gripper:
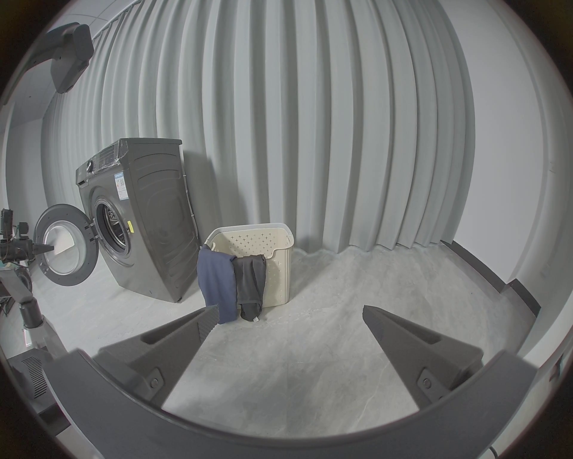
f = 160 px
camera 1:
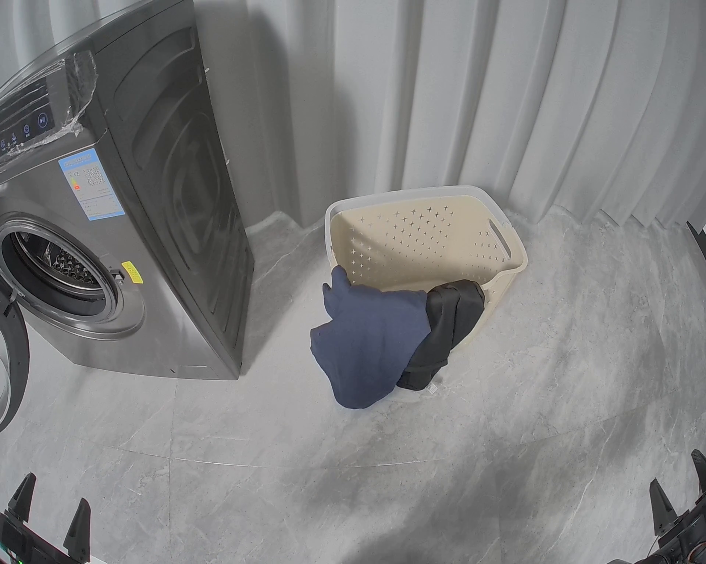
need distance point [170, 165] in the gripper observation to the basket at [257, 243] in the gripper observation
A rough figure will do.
63 centimetres
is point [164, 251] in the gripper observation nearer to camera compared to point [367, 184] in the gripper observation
Yes
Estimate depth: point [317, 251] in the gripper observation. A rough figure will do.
118 centimetres
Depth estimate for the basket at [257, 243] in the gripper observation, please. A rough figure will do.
83 centimetres
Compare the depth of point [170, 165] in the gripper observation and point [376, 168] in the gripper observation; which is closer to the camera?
Point [170, 165] in the gripper observation
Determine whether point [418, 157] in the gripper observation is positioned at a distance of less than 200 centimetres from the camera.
Yes
